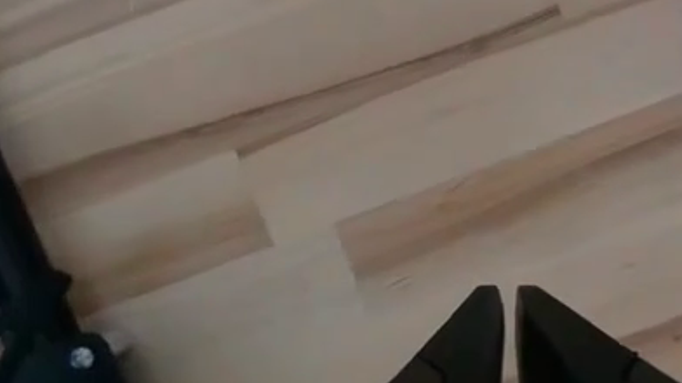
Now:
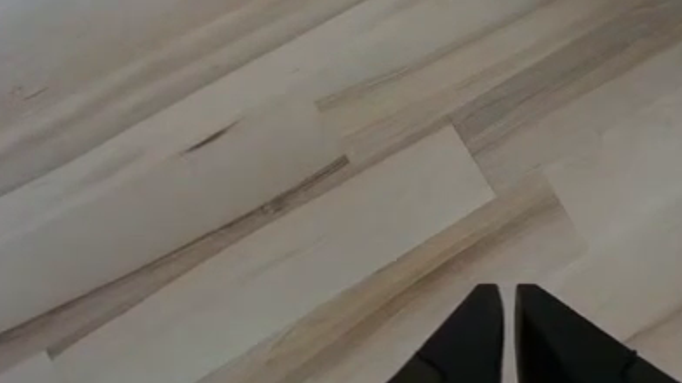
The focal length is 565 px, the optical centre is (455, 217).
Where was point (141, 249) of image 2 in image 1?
[335, 68]
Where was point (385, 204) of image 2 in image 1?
[590, 66]
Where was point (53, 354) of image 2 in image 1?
[241, 155]
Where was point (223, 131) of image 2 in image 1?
out of view
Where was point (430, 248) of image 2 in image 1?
[628, 123]
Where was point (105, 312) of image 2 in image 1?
[292, 124]
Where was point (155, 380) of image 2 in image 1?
[329, 201]
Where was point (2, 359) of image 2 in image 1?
[196, 151]
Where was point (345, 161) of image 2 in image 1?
[556, 11]
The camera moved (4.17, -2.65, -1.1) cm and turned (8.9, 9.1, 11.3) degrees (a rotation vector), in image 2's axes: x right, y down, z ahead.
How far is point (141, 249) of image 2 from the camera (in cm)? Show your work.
Match in image 1: (335, 68)
Lens distortion: small
Corrected for the turn = (335, 68) rotated by (-8.9, -9.1, -11.3) degrees = (222, 189)
Shift in x = 222 − 141 = 81 px
Pixels from centre = 222 − 455 = -233 px
Depth = (focal length × move right − pixels from centre × move ahead) / shift = (565 × 4.17 − (-233) × (-1.1)) / 81 = (2356.05 − 256.3) / 81 = 2099.75 / 81 = 25.9 cm
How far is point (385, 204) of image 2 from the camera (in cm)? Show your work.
Match in image 1: (590, 66)
Lens distortion: small
Corrected for the turn = (590, 66) rotated by (-8.9, -9.1, -11.3) degrees = (474, 145)
Shift in x = 474 − 385 = 89 px
Pixels from centre = 474 − 455 = 19 px
Depth = (focal length × move right − pixels from centre × move ahead) / shift = (565 × 4.17 − 19 × (-1.1)) / 89 = (2356.05 − (-20.9)) / 89 = 2376.95 / 89 = 26.7 cm
